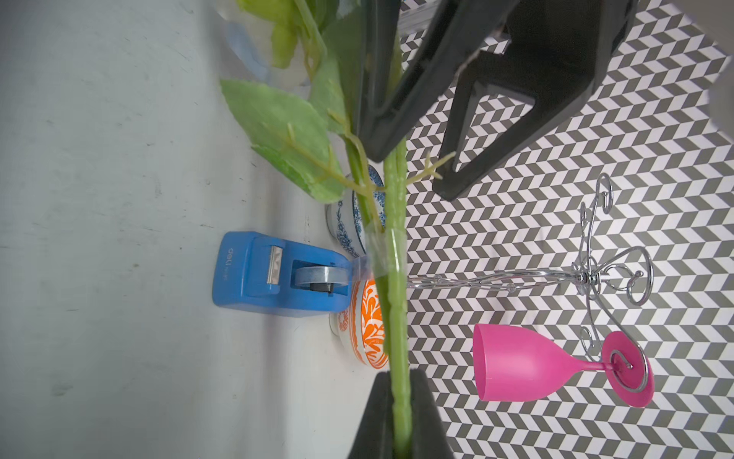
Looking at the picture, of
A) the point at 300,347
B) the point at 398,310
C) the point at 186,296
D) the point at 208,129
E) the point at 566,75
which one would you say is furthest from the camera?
the point at 300,347

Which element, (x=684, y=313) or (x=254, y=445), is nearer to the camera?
(x=254, y=445)

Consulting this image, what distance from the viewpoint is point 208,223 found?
0.187 m

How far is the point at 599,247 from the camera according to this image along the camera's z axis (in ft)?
1.533

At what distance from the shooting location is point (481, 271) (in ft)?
1.724

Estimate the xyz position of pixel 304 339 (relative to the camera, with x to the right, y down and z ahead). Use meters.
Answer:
(-0.090, 0.106, 0.287)

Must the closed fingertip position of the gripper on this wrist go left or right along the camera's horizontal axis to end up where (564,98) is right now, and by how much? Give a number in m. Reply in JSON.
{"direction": "right", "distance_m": 0.079}

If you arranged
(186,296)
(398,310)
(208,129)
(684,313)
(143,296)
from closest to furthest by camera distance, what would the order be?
1. (398,310)
2. (143,296)
3. (186,296)
4. (208,129)
5. (684,313)

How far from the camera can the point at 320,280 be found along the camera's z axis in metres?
0.229

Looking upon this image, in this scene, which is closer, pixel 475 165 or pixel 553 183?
pixel 475 165

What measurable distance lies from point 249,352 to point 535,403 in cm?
49.1

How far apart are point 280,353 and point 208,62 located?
0.239 meters

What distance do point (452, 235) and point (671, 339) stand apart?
15.04 inches

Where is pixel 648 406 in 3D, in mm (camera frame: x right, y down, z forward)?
(421, 251, 408)

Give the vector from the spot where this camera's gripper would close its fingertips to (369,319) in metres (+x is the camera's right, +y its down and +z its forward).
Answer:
(-0.019, 0.043, 0.225)

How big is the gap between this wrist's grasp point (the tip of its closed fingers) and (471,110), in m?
0.139

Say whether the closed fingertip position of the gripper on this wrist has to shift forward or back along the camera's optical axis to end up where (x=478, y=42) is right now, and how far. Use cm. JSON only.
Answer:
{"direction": "back", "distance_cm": 2.1}

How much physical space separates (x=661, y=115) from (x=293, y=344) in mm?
707

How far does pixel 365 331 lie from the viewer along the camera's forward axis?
12.25 inches

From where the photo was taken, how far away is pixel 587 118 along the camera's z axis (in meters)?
0.509

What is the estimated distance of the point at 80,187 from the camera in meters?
0.125

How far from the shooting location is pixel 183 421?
16.2 centimetres

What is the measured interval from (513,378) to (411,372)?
0.821ft

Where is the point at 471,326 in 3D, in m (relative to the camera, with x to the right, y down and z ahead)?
(0.172, 0.163, 0.512)

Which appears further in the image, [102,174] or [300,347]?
[300,347]

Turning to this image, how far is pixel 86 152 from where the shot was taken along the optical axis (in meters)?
0.128

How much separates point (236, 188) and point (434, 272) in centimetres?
42.0
